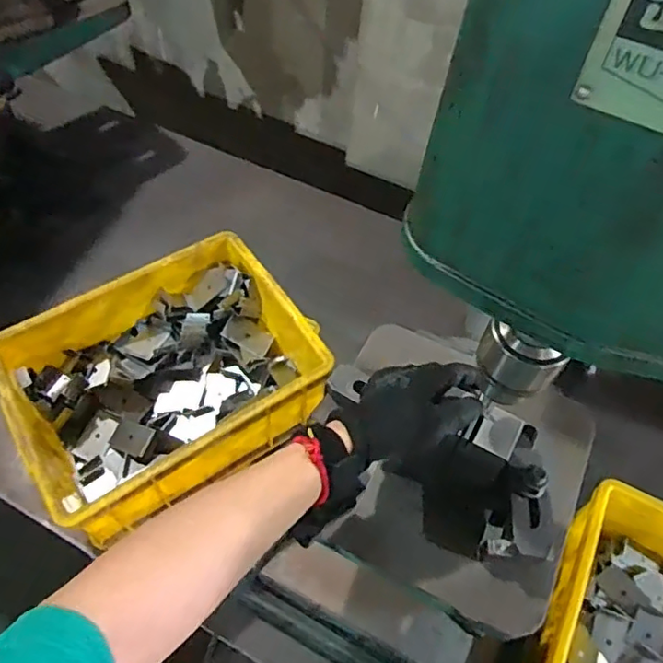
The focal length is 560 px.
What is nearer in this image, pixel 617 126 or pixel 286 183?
pixel 617 126

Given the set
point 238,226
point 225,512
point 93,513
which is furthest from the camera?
point 238,226

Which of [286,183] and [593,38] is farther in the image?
[286,183]

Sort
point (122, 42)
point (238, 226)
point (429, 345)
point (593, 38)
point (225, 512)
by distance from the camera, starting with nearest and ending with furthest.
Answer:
point (593, 38), point (225, 512), point (429, 345), point (238, 226), point (122, 42)

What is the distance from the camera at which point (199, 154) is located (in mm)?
1171

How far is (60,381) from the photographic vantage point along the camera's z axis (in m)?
0.644

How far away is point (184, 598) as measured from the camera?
1.076 ft

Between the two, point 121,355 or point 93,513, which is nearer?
point 93,513

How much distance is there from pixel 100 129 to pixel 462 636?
111.7 centimetres

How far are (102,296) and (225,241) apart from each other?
17.1cm

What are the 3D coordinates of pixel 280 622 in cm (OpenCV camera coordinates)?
(-6.2, 35.0, 66.7)

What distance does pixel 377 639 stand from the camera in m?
0.653

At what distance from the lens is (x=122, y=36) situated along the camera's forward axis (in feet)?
5.128

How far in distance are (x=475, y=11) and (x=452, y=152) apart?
0.046 metres

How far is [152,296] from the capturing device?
73.6 cm

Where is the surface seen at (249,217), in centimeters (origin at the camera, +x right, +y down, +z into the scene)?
(-18.0, -24.6, 122.6)

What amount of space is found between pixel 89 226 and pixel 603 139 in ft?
3.535

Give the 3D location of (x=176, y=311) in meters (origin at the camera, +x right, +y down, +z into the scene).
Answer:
(-0.203, -0.026, 0.730)

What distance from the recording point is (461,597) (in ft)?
1.590

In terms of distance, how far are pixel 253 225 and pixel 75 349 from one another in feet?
2.012

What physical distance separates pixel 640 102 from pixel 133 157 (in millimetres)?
1170

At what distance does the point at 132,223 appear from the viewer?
1109 millimetres

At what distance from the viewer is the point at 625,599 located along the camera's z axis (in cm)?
71.7
